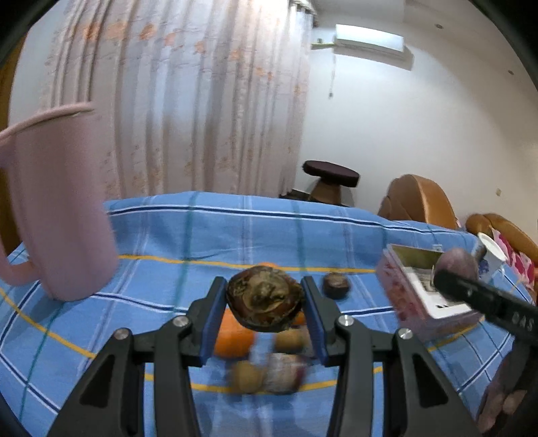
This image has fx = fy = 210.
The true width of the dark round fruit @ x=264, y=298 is 1.6 inches.
